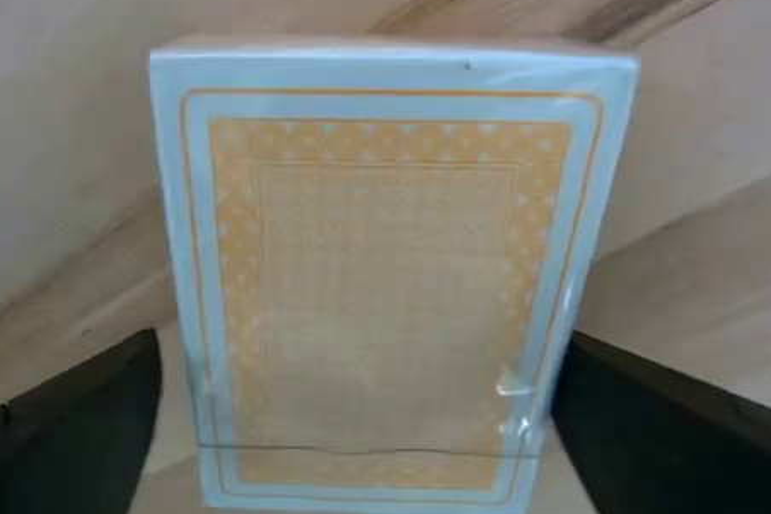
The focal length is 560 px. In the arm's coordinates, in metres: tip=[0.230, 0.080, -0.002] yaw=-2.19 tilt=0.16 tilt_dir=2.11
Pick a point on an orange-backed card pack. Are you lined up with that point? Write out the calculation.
Orange-backed card pack: pixel (381, 268)
Where the gripper would land: (366, 359)
Error right in the picture ≈ 0.000 m
Error up in the picture ≈ 0.029 m
Picture right, in the arm's axes = (cos(yaw), sin(yaw)) = (cos(-2.19), sin(-2.19)) = (-0.580, -0.814)
Picture up, in the arm's axes = (-sin(yaw), cos(yaw)) = (0.814, -0.580)
Move = error right × picture right + error up × picture up = 0.000 × (-0.580, -0.814) + 0.029 × (0.814, -0.580) = (0.024, -0.017) m
Target = tip + move = (0.230, 0.080) + (0.024, -0.017) = (0.254, 0.063) m
Length of the move = √(0.024² + (-0.017)²) = 0.029 m
Lined up (within 0.02 m)? 0.029 ≥ 0.02, so no
